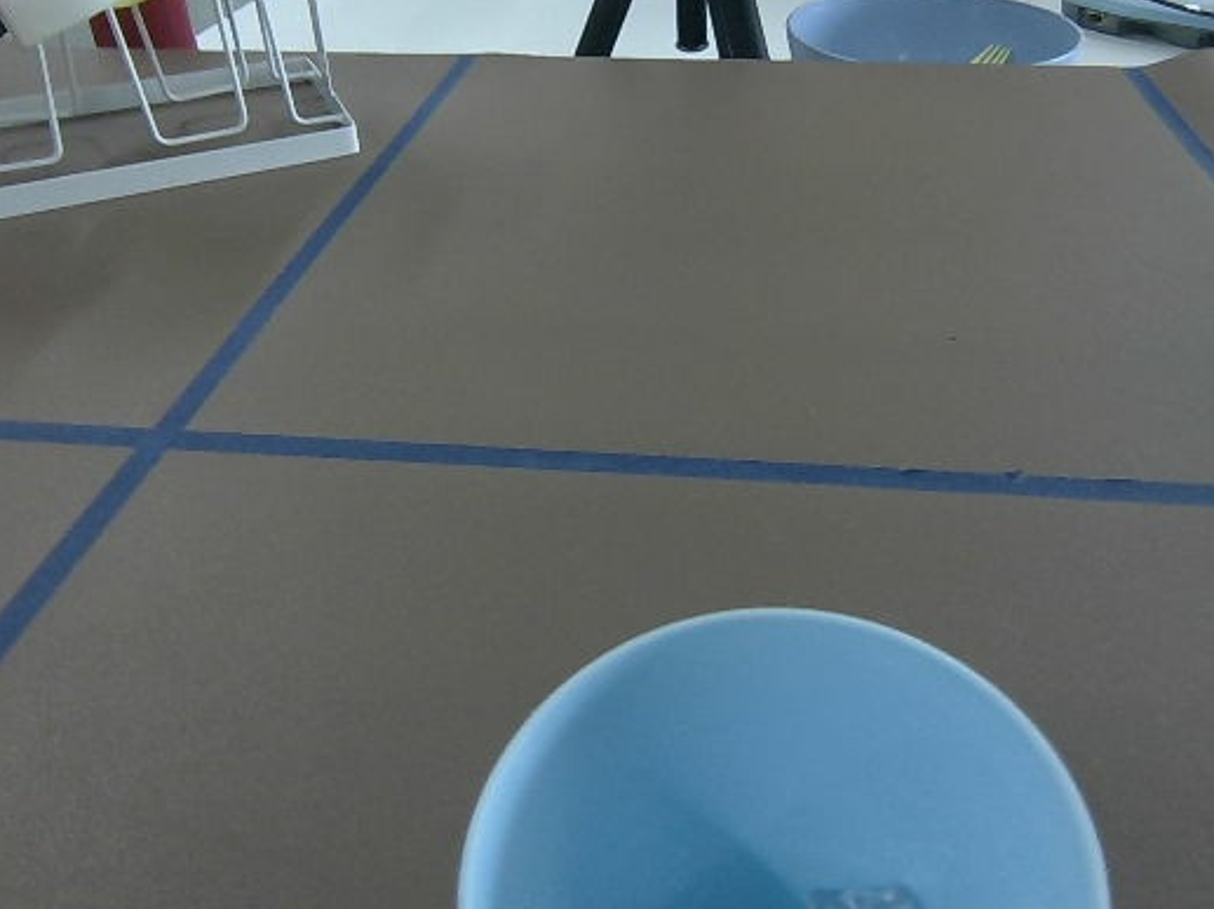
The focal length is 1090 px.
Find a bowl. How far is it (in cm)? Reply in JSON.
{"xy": [893, 27], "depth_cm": 82.1}
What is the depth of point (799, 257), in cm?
45.4
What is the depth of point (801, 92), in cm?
61.9
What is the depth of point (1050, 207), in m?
0.488
